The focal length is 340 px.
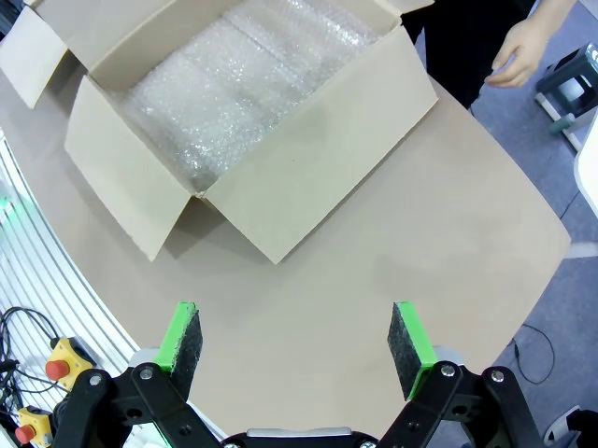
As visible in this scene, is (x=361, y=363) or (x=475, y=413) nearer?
(x=475, y=413)

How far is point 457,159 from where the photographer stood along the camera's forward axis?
46.3 centimetres

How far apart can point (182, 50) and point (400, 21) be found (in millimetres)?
334

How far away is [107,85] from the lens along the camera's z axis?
418mm

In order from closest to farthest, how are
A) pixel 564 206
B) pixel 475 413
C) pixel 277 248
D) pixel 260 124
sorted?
pixel 475 413, pixel 277 248, pixel 260 124, pixel 564 206

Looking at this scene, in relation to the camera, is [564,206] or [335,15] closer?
[335,15]

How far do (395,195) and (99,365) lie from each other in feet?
2.072

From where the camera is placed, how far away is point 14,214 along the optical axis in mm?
580

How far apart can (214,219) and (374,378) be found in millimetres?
308

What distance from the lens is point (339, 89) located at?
381 millimetres

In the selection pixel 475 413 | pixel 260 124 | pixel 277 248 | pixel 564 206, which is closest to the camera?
pixel 475 413

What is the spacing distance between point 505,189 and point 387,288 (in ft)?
0.826

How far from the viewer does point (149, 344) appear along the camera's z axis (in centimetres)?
42.3

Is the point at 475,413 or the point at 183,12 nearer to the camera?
the point at 475,413

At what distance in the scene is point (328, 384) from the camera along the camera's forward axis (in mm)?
423

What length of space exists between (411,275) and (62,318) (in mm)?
667

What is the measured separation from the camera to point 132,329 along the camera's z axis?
0.425 m

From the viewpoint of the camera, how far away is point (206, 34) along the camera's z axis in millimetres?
468

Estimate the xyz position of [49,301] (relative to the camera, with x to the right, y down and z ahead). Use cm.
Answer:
(-52.9, 14.9, 56.4)

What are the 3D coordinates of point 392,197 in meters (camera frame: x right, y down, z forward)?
(0.129, -0.046, 0.454)

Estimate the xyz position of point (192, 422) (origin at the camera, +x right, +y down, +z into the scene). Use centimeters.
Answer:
(-2.8, 5.1, 7.6)

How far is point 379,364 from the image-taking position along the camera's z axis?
0.427 m

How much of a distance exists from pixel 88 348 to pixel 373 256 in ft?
1.880
